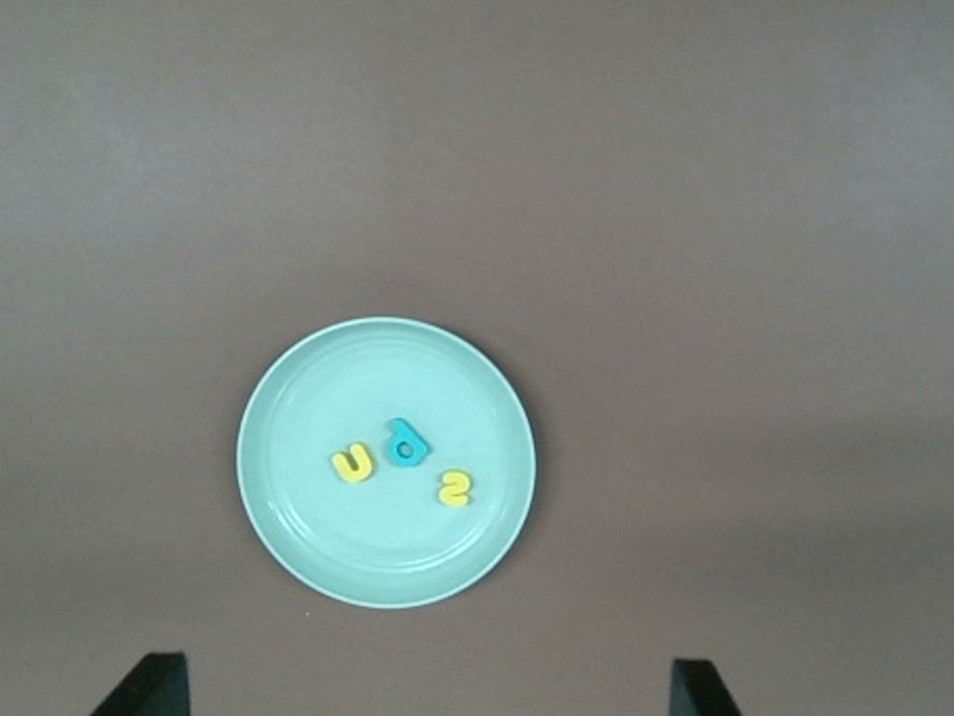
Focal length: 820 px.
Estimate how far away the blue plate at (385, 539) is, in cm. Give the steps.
True size ≈ 19.8 cm
Edges: (239, 462), (535, 462)
Size in pixels = 535 - 239 = 296 px
Depth = focal length · true size / size in pixels = 820 · 19.8 / 296 = 54.9 cm
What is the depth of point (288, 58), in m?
0.53
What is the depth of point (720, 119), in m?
0.53
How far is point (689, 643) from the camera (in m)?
0.58
